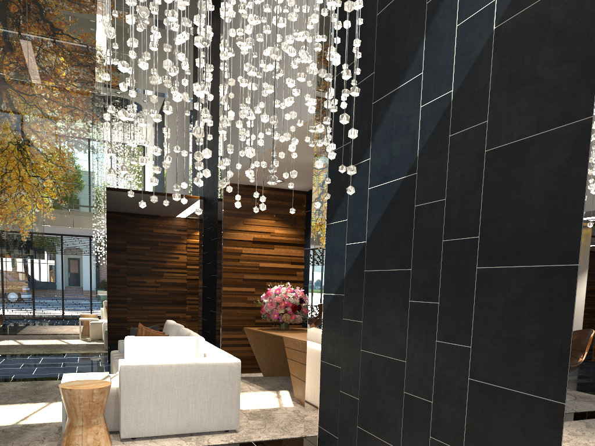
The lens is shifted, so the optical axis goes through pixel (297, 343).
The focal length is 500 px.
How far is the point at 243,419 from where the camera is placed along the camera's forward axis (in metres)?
5.03

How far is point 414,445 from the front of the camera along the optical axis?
9.79 feet

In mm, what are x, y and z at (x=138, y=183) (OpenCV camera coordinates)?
(-2542, -2562, 8014)

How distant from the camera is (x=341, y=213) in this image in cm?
381

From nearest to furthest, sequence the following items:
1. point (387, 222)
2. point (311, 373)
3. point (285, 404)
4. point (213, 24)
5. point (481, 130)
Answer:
point (481, 130), point (387, 222), point (311, 373), point (285, 404), point (213, 24)

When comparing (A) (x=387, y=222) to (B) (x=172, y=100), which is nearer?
(A) (x=387, y=222)

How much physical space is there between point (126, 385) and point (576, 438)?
10.9 feet

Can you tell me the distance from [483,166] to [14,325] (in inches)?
289

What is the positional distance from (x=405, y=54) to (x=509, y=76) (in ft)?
3.15

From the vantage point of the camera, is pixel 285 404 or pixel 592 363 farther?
pixel 285 404

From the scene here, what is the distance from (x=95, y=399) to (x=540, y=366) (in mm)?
3173

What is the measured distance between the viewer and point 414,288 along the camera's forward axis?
9.73 ft

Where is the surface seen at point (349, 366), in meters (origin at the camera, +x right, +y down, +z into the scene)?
(0.39, 0.17, 3.72)

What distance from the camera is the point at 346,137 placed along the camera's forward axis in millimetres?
3718

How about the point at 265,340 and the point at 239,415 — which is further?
the point at 265,340

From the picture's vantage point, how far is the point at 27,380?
6616mm

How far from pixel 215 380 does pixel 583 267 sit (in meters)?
3.15

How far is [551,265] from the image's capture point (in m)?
2.08

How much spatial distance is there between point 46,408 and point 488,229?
15.3ft

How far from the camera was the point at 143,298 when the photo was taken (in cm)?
1105

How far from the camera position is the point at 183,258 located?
444 inches

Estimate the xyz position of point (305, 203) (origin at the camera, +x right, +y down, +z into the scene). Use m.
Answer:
(0.12, -2.14, 7.66)

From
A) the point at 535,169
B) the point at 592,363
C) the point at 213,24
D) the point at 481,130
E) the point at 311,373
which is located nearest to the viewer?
the point at 592,363
